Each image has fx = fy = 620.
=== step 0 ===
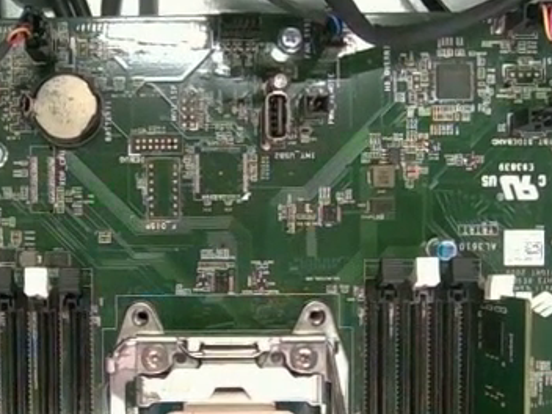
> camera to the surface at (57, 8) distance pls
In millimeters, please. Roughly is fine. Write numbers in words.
Two hundred eight millimetres.
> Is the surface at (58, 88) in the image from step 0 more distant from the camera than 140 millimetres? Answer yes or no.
Yes.
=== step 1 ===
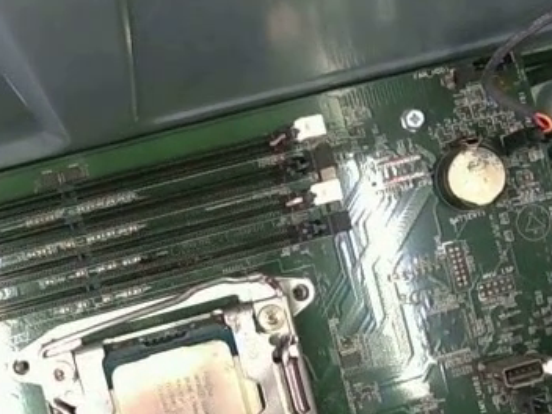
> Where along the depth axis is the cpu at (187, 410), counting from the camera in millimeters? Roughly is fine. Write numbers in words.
One hundred ninety-one millimetres.
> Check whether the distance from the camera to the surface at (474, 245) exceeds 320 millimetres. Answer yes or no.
No.
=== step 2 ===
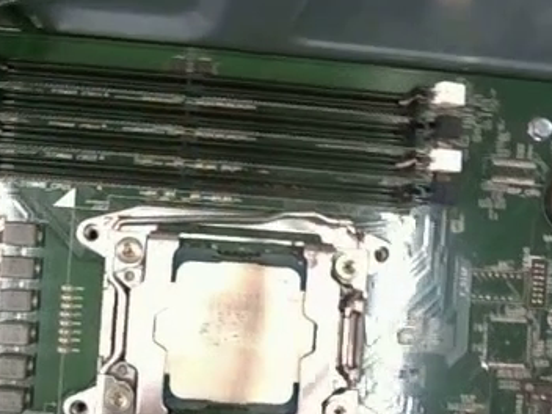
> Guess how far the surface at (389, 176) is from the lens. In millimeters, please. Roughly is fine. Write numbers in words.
Two hundred fourteen millimetres.
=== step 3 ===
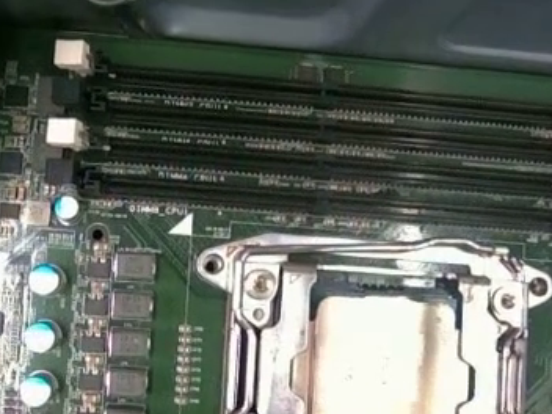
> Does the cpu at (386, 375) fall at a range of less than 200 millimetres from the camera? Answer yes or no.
Yes.
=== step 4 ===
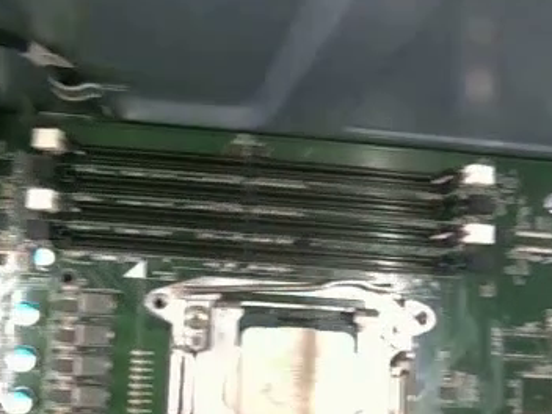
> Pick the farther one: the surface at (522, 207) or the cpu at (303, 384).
The surface at (522, 207).
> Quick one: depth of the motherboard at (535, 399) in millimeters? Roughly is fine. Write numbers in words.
Two hundred thirty-seven millimetres.
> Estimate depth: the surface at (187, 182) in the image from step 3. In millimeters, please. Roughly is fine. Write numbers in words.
One hundred seventy-three millimetres.
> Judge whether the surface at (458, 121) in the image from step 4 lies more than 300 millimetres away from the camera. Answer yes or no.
No.
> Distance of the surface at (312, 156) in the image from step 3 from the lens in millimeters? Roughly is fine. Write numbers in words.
One hundred eighty-one millimetres.
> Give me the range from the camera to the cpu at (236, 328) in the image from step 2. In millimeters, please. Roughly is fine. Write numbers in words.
One hundred ninety-two millimetres.
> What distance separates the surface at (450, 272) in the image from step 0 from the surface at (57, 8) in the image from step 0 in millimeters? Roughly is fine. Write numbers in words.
One hundred fifty-three millimetres.
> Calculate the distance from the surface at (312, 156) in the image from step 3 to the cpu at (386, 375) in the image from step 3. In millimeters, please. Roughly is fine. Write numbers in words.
Sixty-four millimetres.
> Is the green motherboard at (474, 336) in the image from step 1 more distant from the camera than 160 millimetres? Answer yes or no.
Yes.
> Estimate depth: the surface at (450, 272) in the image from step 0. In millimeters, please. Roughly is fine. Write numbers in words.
One hundred ninety millimetres.
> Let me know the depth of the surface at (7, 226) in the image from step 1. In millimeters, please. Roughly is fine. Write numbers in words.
One hundred ninety-three millimetres.
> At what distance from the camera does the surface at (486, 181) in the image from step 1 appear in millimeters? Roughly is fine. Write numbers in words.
Two hundred twenty millimetres.
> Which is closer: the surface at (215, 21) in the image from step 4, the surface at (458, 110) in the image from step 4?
The surface at (215, 21) in the image from step 4.
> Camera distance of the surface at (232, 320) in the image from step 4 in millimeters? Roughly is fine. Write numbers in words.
Two hundred twelve millimetres.
